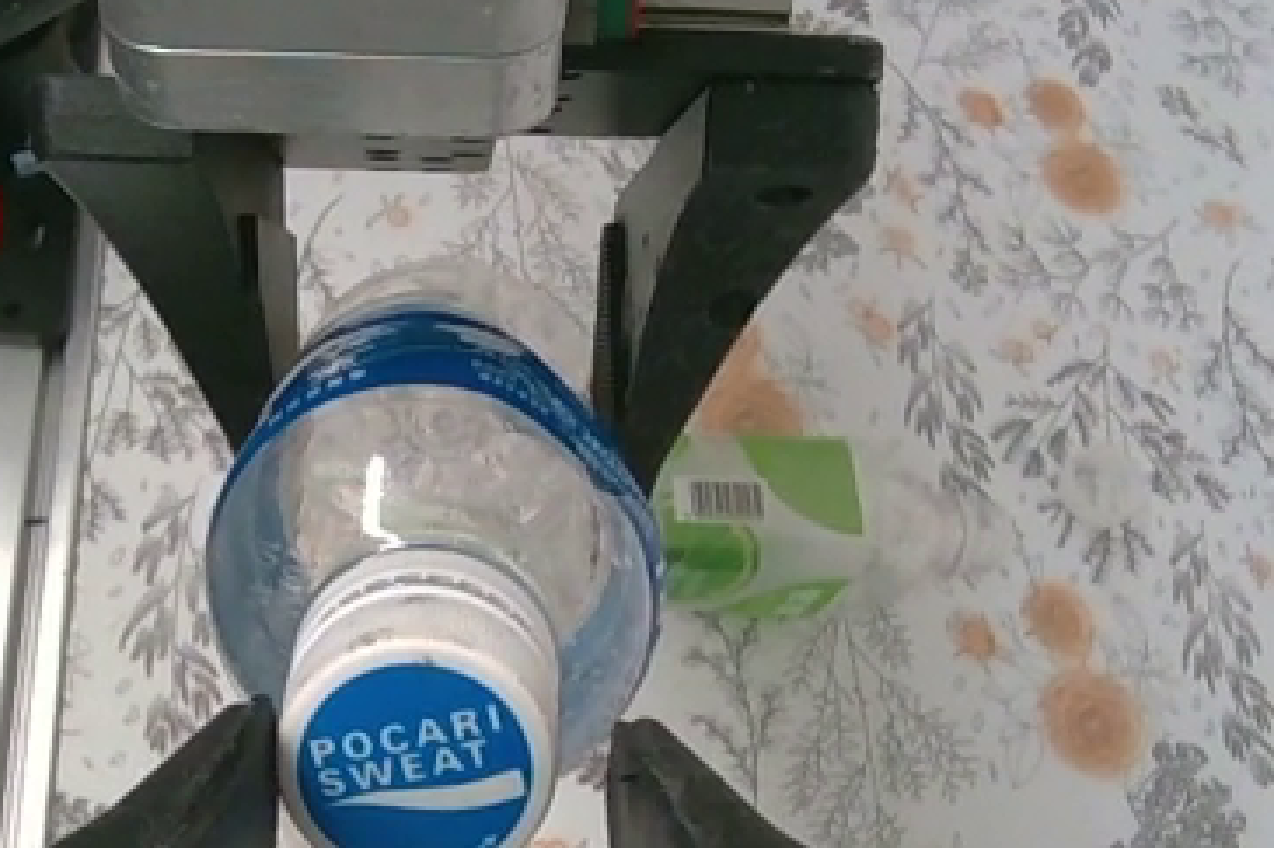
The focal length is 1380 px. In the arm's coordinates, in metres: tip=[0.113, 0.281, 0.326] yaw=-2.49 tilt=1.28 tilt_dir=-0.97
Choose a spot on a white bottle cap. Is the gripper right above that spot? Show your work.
White bottle cap: pixel (424, 678)
Spot straight below the gripper: (441, 746)
Error right in the image ≈ -0.003 m
Error up in the image ≈ 0.004 m
Image right, in the arm's axes = (cos(yaw), sin(yaw)) = (cos(-2.49), sin(-2.49)) = (-0.795, -0.606)
Image up, in the arm's axes = (-sin(yaw), cos(yaw)) = (0.606, -0.795)
Move = error right · image right + error up · image up = -0.003 · (-0.795, -0.606) + 0.004 · (0.606, -0.795) = (0.005, -0.001) m
Target = tip + move = (0.113, 0.281) + (0.005, -0.001) = (0.118, 0.280) m
Length of the move = √(0.005² + (-0.001)²) = 0.005 m
Lined up (within 0.02 m)? 0.005 < 0.02, so yes
